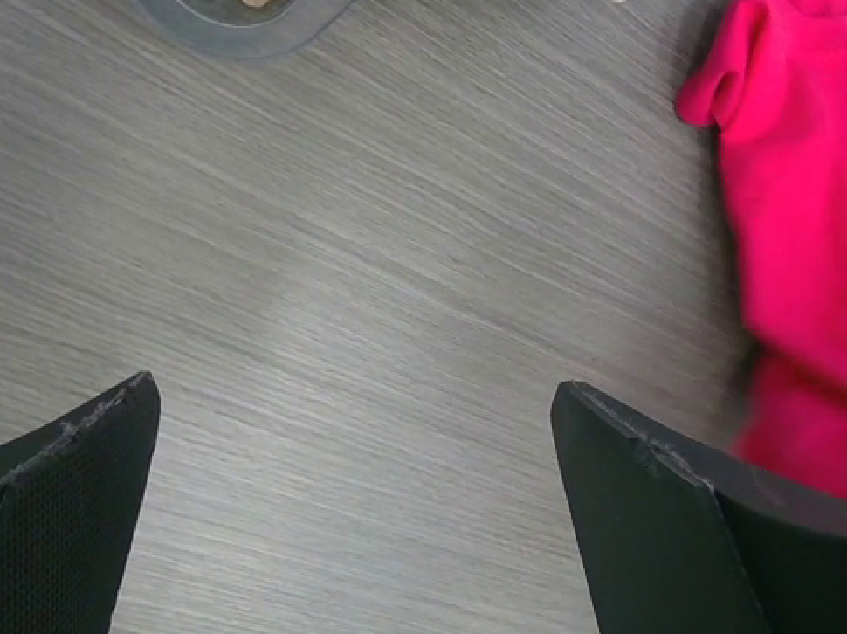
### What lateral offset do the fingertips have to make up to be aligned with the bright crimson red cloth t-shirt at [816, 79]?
Looks like 26.5 centimeters to the right.

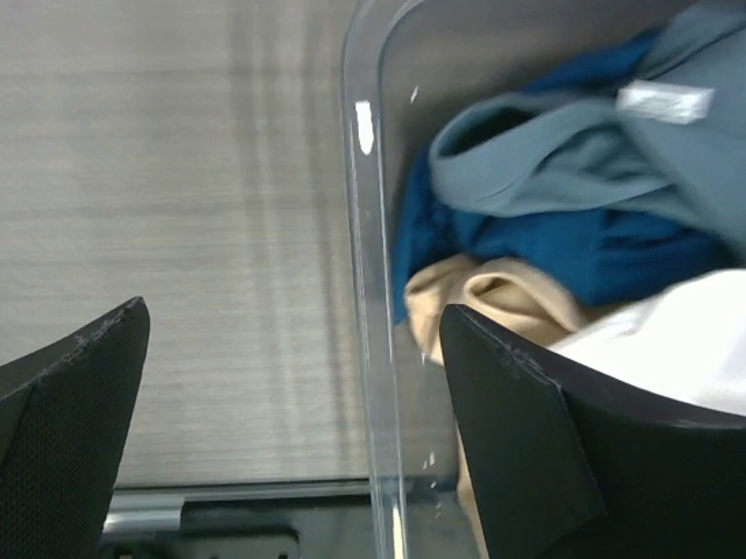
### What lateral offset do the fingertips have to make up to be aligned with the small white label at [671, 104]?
Looks like 13.9 centimeters to the right.

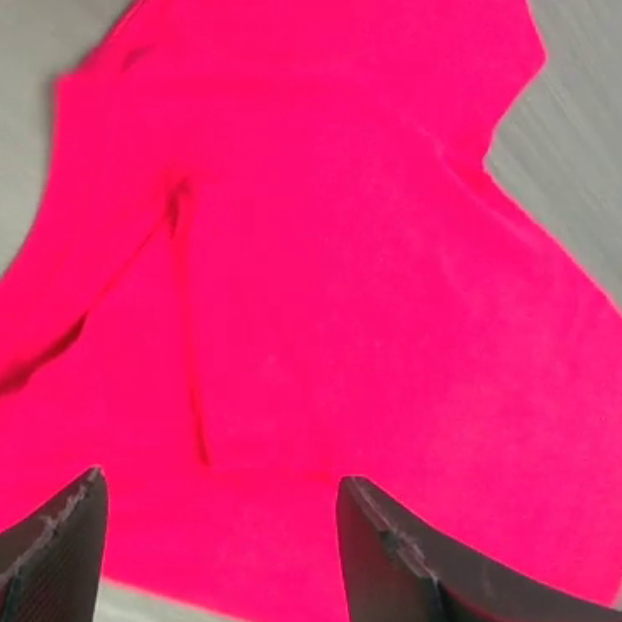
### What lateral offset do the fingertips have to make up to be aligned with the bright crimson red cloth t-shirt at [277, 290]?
Looks like 2.5 centimeters to the right.

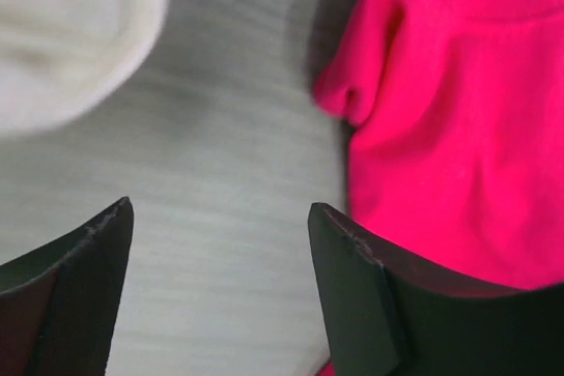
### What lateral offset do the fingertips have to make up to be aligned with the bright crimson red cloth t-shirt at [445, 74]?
Looks like 10.4 centimeters to the right.

